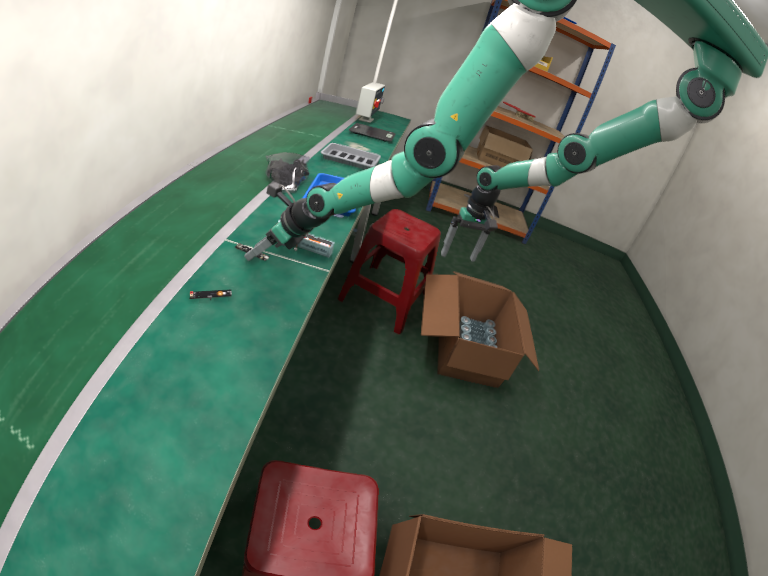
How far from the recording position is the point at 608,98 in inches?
92.29

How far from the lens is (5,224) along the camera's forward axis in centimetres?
47.6

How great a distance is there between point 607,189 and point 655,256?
784 millimetres

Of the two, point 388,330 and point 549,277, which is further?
point 549,277

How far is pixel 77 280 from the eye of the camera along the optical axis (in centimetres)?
60.1

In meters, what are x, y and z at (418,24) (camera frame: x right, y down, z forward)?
(0.276, -2.105, 2.326)

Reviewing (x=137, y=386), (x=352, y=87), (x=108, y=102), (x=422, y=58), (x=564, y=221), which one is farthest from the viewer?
(x=564, y=221)

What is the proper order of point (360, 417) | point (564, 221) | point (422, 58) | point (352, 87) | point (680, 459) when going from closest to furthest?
point (360, 417)
point (680, 459)
point (422, 58)
point (352, 87)
point (564, 221)

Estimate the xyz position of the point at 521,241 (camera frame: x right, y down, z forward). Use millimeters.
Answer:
(1167, -395, 2880)

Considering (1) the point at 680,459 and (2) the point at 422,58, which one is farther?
(2) the point at 422,58

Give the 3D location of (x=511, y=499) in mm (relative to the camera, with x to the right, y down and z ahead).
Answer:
(513, 851, 1209)

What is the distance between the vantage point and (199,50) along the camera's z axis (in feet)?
3.136

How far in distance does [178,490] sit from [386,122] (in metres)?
2.034

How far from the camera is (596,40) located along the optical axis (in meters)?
1.754

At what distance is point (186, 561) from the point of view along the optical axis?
32.1cm

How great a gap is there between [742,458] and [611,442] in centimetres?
103.3

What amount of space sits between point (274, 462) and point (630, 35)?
11.778 feet

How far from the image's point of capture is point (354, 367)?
1.554m

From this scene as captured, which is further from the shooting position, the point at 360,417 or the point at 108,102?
the point at 360,417

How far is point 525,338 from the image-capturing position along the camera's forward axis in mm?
1585

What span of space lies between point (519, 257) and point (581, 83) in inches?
63.36

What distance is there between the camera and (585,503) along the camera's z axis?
1.223 meters

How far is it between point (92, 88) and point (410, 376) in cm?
159.7
